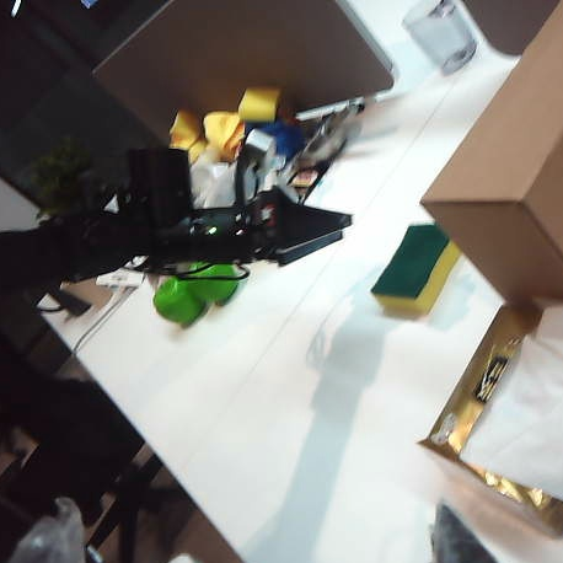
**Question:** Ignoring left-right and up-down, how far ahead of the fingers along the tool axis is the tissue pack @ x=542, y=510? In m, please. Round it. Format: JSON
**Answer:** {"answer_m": 0.16}

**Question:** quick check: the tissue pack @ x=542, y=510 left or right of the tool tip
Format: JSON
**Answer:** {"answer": "right"}

